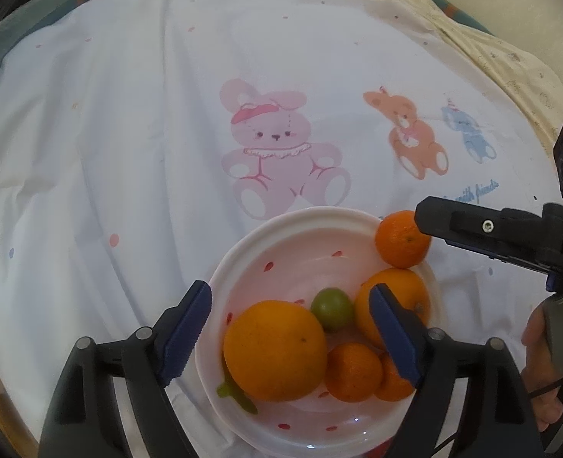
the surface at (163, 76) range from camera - 196 millimetres
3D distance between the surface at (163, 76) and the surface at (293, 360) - 287 millimetres
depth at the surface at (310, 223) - 177 millimetres
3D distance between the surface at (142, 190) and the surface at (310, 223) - 136 millimetres
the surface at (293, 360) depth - 111 millimetres
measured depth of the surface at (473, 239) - 80 millimetres
